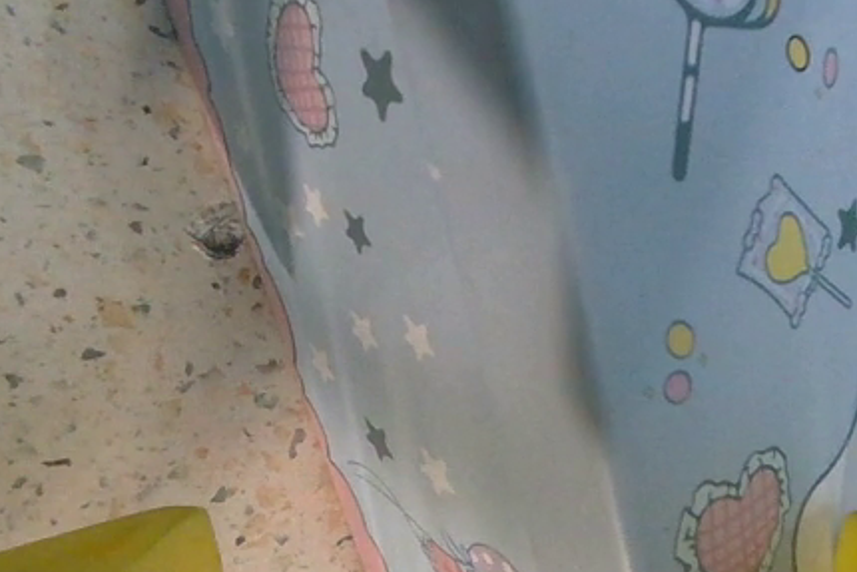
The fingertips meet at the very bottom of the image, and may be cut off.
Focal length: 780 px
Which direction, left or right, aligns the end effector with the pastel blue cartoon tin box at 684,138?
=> Right.
